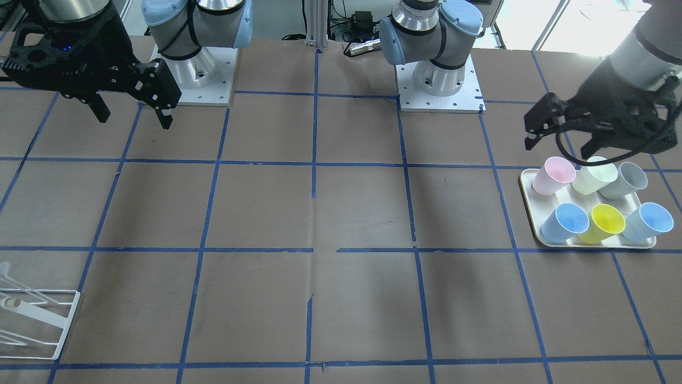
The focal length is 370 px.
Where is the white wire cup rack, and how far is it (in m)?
(46, 317), 0.691 m
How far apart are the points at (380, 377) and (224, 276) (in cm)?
38.9
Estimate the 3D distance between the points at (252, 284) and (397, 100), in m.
0.657
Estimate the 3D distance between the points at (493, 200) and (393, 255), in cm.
30.6
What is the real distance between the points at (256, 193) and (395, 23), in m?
0.536
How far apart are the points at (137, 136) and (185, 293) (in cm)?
46.5
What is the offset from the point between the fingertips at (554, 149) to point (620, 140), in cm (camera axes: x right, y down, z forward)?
6.3, -0.6, -5.4
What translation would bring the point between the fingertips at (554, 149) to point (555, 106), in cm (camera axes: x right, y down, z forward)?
-5.3, -4.4, -9.6
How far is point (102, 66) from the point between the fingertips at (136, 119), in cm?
12.2
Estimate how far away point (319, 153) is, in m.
0.986
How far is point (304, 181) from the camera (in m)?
0.942
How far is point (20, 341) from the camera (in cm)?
71.0
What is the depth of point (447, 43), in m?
0.946
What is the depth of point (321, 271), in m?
0.829
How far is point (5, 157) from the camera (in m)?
0.936
